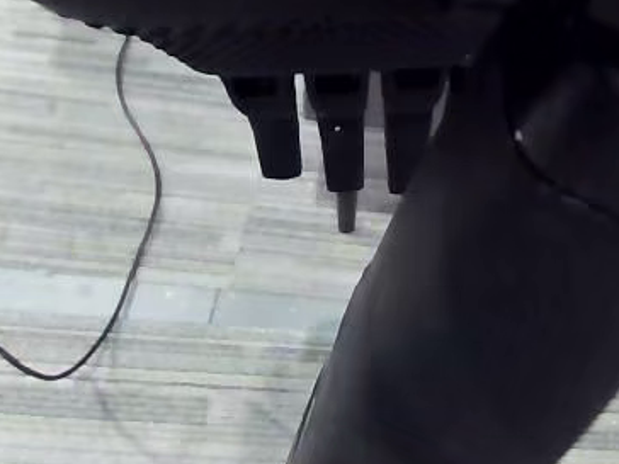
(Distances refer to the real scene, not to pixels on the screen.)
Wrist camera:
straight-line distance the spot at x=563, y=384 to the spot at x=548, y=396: 0.4 cm
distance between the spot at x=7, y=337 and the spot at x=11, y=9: 67.5 cm
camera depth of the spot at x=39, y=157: 83.8 cm
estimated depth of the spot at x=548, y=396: 7.7 cm
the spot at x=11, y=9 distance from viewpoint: 103.8 cm
